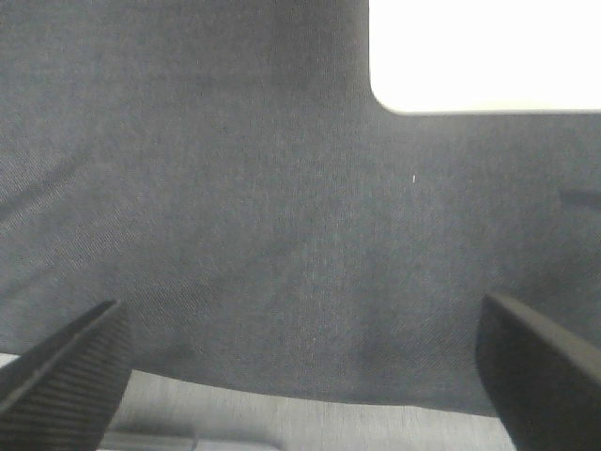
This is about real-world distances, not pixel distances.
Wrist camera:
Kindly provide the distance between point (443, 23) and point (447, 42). 2.0 centimetres
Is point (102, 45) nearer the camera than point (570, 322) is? No
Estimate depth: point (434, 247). 37.5 centimetres
